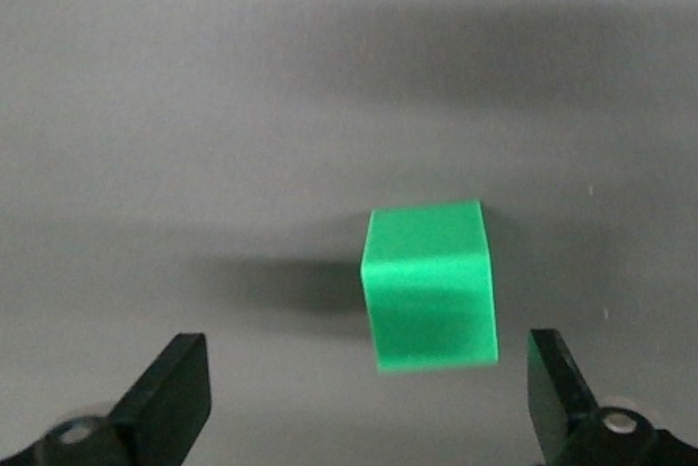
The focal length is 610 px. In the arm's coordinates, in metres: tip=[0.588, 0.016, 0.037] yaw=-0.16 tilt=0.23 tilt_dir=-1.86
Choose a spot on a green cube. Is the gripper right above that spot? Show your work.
Green cube: at (433, 285)
Where the gripper would land: (373, 357)
Gap right in the image ≈ 0.018 m
Gap up in the image ≈ 0.023 m
Image right, in the arm's axes = (cos(yaw), sin(yaw)) = (cos(-0.16), sin(-0.16)) = (0.987, -0.159)
Image up, in the arm's axes = (-sin(yaw), cos(yaw)) = (0.159, 0.987)
Move = gap right × image right + gap up × image up = 0.018 × (0.987, -0.159) + 0.023 × (0.159, 0.987) = (0.021, 0.020) m
New position = tip + move = (0.588, 0.016) + (0.021, 0.020) = (0.609, 0.036) m
Distance to move = √(0.021² + 0.020²) = 0.029 m
Lined up (within 0.02 m)? 0.029 ≥ 0.02, so no
